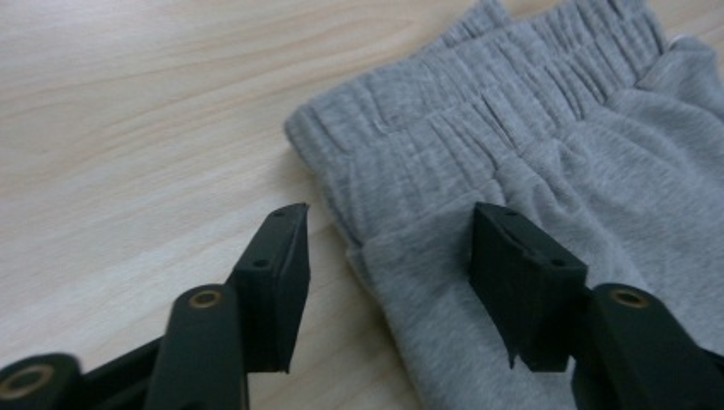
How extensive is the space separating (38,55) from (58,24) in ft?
0.05

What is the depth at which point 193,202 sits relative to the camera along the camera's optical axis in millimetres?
124

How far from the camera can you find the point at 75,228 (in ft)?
0.37

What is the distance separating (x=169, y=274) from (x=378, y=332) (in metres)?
0.07

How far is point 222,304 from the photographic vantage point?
2.54 inches

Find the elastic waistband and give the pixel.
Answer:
(477, 94)

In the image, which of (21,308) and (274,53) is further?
(274,53)

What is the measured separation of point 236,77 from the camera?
5.53 inches

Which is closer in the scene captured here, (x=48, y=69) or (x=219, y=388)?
(x=219, y=388)

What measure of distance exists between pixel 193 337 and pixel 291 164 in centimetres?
8.7

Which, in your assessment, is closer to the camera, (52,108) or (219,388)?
(219,388)

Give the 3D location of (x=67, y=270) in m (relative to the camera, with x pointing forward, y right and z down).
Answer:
(0.109, -0.087, 0.020)

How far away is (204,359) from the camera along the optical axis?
53mm

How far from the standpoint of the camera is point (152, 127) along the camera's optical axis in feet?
0.42

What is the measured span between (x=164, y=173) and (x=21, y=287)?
5.0 centimetres

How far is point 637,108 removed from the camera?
0.542 feet

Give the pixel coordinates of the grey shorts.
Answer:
(547,171)

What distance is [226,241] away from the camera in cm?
12.3

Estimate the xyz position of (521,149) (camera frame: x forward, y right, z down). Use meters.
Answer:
(0.130, 0.057, -0.019)
